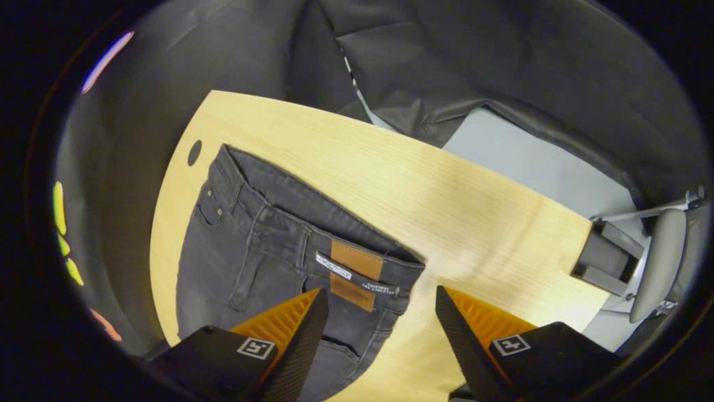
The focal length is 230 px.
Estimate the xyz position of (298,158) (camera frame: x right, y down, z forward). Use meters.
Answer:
(-0.063, -0.051, 0.225)

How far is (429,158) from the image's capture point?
0.570 feet

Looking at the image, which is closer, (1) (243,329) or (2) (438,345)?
(1) (243,329)

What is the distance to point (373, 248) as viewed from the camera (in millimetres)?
172

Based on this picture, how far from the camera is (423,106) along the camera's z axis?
0.88m

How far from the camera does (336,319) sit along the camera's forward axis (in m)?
0.17

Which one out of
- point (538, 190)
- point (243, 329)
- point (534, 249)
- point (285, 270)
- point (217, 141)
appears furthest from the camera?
point (538, 190)

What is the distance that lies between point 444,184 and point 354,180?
7.8 cm

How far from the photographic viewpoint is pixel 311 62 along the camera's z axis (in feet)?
1.96

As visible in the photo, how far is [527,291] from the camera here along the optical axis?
0.12m

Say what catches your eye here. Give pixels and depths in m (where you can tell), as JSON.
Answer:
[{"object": "grey floor", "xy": [529, 162], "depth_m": 0.808}, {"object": "wrinkled black cloth wall", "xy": [489, 45]}]

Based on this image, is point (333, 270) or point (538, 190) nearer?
point (333, 270)

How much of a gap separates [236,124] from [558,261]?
0.45 m

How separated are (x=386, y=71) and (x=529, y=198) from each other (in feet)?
2.61

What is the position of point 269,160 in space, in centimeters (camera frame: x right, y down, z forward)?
(-10.5, -5.4, 24.2)

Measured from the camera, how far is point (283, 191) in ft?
0.70

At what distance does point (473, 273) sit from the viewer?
14.4 centimetres

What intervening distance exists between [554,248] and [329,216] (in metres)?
0.20
